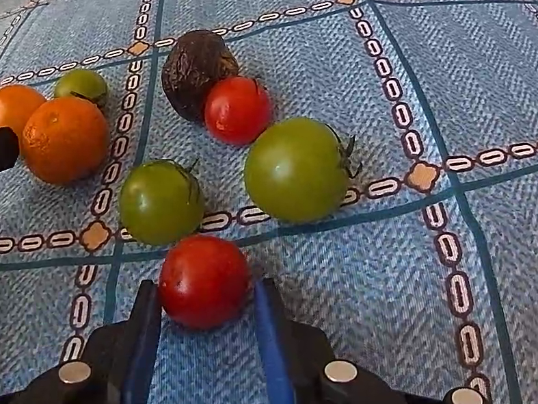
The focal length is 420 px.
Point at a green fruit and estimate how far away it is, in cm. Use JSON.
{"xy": [83, 83], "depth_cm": 19.6}
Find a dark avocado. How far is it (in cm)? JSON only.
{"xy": [202, 59], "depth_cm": 16.9}
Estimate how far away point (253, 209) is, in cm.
15.3
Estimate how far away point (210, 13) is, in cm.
25.2
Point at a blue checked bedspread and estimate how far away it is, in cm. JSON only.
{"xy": [536, 238], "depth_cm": 11.0}
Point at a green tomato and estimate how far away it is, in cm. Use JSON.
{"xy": [160, 194], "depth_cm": 13.8}
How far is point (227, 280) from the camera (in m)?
0.12
